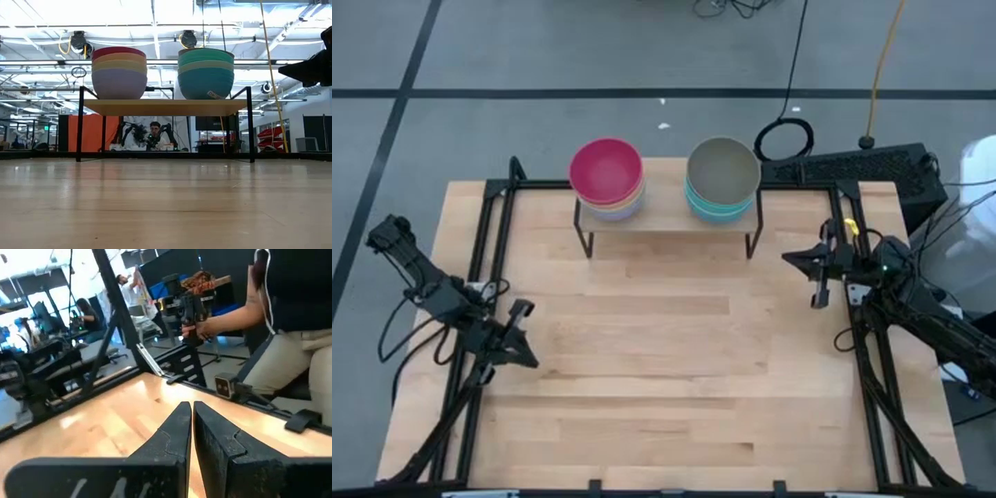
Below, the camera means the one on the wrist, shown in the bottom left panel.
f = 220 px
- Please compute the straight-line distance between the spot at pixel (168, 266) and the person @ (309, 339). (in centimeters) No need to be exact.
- 347 centimeters.
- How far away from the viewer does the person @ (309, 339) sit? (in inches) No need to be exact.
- 26 inches.
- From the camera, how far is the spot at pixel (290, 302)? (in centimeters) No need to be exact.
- 65 centimeters.
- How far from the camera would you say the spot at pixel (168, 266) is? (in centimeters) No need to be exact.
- 369 centimeters.
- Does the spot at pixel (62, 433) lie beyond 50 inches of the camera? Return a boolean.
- False
